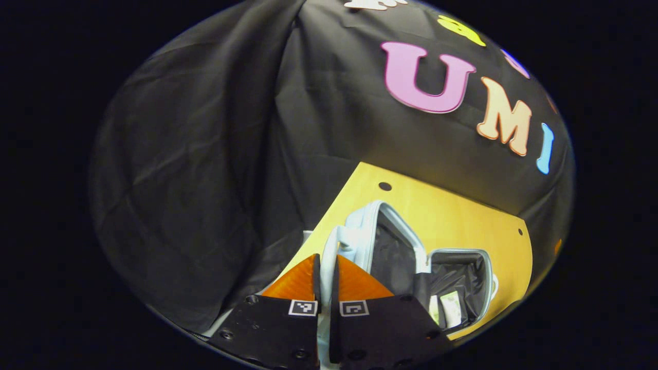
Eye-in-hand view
The surface at column 453, row 243 is less than 10 inches from camera, true?
(A) Yes
(B) No
B
The surface at column 435, row 221 and the surface at column 256, row 182: which one is nearer to the camera?
(A) the surface at column 435, row 221
(B) the surface at column 256, row 182
A
Let me know the depth of the surface at column 230, row 170.
(A) 5 inches
(B) 19 inches
(C) 8 inches
(D) 12 inches
B
From the surface at column 435, row 221, how far is the surface at column 324, row 236?
(A) 11 inches
(B) 7 inches
(C) 15 inches
(D) 5 inches
C
Please tell me the depth of the surface at column 396, row 102 as seen from the camera.
(A) 113 inches
(B) 19 inches
(C) 35 inches
(D) 63 inches
B
